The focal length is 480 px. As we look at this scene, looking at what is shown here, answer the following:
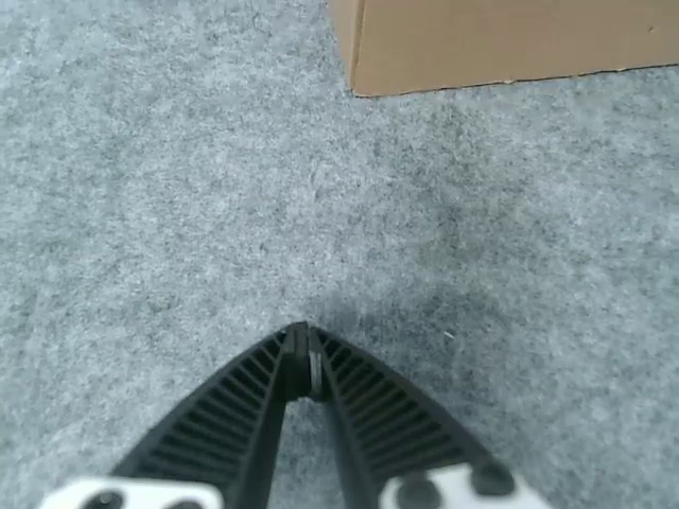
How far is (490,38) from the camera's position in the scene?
0.18 meters

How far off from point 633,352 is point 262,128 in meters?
0.16

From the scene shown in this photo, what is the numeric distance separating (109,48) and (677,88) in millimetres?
241

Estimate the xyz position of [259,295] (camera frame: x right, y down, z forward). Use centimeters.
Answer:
(-2.6, 1.6, 17.3)

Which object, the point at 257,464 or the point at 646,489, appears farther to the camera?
the point at 646,489

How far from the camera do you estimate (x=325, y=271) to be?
0.582 ft

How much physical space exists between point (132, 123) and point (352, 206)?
0.309ft

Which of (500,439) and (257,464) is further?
(500,439)

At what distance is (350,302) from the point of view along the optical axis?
174 millimetres

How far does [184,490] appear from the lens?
0.07 meters

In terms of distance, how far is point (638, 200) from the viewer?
0.19 meters

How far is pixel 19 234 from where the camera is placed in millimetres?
177

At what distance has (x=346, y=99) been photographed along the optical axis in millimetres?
200

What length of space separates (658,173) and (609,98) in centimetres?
3.7

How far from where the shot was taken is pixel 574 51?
7.59 inches

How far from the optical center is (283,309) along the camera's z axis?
0.564 feet

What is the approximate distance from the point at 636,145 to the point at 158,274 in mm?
195

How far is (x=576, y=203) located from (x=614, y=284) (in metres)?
0.03

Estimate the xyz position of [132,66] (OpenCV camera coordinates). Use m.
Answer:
(-0.082, -0.077, 0.200)

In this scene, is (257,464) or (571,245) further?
(571,245)

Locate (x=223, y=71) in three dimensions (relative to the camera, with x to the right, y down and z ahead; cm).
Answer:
(-4.5, -7.5, 20.2)
